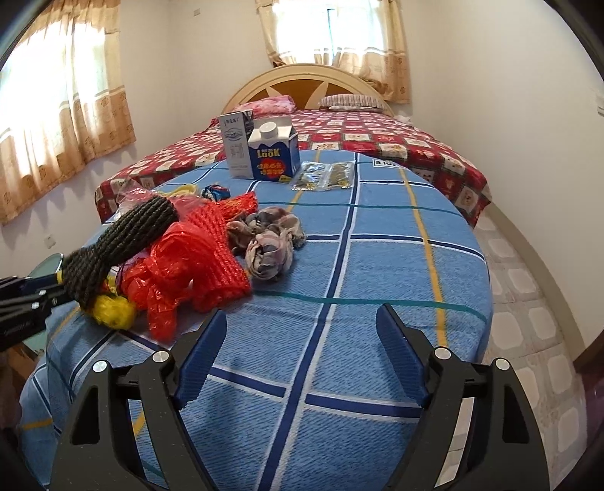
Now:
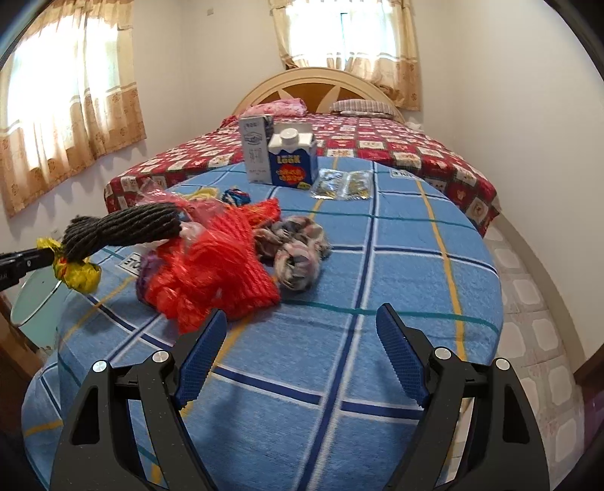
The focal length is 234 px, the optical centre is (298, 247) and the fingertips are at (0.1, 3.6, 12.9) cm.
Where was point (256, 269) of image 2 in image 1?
[227, 260]
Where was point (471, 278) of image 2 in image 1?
[454, 264]
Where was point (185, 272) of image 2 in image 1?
[155, 263]
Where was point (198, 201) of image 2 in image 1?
[177, 198]
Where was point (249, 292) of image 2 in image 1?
[218, 283]
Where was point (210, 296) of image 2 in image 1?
[180, 287]
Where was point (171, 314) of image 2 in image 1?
[142, 304]
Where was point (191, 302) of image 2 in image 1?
[159, 292]
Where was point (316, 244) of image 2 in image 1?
[289, 233]
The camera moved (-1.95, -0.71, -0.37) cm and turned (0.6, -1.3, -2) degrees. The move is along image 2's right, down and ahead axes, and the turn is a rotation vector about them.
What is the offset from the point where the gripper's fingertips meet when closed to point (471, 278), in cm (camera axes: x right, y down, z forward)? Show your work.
In image 1: (454, 264)
Lens distortion: too large to triangulate
Depth ≈ 17.2 cm
Right of the camera ≈ 16.0 cm
Down from the camera ≈ 2.8 cm
From the fingertips = (right, down, depth) − fingertips = (16.0, 2.8, 17.2) − (0.1, 3.6, 12.9) = (15.9, -0.8, 4.3) cm
Between the fingers? no
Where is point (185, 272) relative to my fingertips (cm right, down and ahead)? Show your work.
In image 1: (155, 263)
Lens distortion: too large to triangulate
Depth ≈ 14.9 cm
Right of the camera ≈ -7.9 cm
Down from the camera ≈ 1.8 cm
From the fingertips = (right, down, depth) − fingertips = (-7.9, 1.8, 14.9) − (0.1, 3.6, 12.9) = (-8.0, -1.8, 2.0) cm
Between the fingers? no
